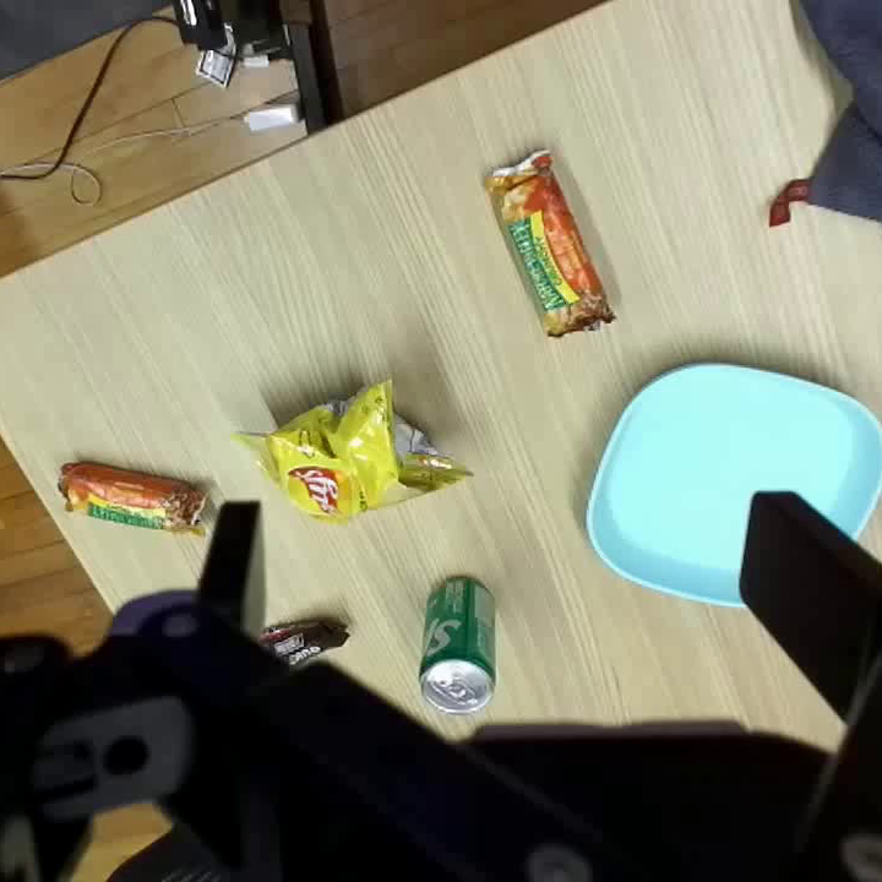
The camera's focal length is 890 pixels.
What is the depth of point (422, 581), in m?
0.753
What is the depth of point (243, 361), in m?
0.691
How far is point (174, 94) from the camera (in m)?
1.314
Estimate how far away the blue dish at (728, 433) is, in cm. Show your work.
Actual size ≈ 18.3 cm
Edges: (704, 601), (771, 373)
Apparent size = √((771 − 704)² + (601 − 373)²) = 238 px
Depth = focal length × actual size / apparent size = 890 × 18.3 / 238 = 68.4 cm
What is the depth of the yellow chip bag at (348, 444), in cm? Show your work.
Actual size ≈ 8.3 cm
Edges: (333, 402), (371, 508)
Apparent size = √((371 − 333)² + (508 − 402)²) = 113 px
Depth = focal length × actual size / apparent size = 890 × 8.3 / 113 = 65.4 cm
